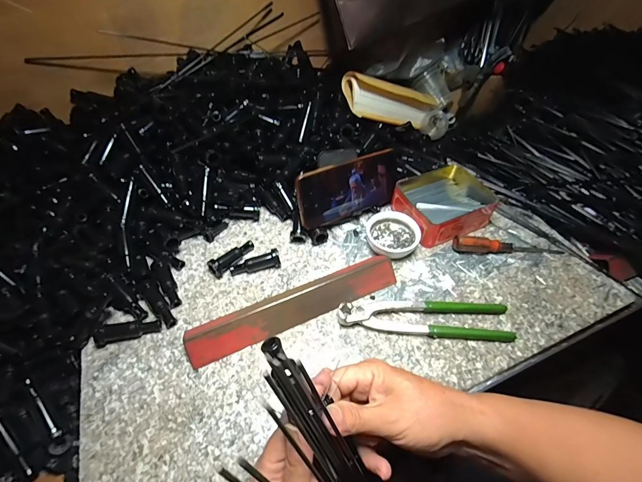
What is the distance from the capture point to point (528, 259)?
0.468 metres

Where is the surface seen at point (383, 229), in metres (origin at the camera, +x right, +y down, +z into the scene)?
(0.091, -0.017, 0.488)

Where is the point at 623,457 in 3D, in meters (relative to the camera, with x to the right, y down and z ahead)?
(0.234, 0.167, 0.258)

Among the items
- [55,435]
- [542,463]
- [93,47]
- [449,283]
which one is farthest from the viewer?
[93,47]

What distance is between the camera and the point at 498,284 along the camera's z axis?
0.439 metres

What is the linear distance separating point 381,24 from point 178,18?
31.7cm

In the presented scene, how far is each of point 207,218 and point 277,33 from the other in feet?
1.210

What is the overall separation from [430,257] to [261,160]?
0.919 ft

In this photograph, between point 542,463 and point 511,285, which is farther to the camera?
point 511,285

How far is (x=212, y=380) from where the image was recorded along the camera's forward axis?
35.5cm

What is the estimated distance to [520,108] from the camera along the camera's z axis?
0.591 meters

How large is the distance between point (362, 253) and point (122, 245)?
317mm

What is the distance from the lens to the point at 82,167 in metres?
0.488

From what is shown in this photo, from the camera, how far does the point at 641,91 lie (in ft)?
1.668

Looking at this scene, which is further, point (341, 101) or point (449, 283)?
point (341, 101)

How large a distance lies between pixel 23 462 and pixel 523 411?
447mm

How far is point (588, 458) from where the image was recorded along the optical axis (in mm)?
261

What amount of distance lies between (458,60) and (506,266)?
0.452 metres

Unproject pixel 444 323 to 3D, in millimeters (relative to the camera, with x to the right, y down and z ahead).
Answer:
(147, 98, 398)

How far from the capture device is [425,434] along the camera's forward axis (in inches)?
9.34

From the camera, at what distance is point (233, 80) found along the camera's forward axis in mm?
500

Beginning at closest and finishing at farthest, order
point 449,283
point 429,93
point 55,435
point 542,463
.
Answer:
point 542,463, point 55,435, point 449,283, point 429,93

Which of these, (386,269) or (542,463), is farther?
(386,269)
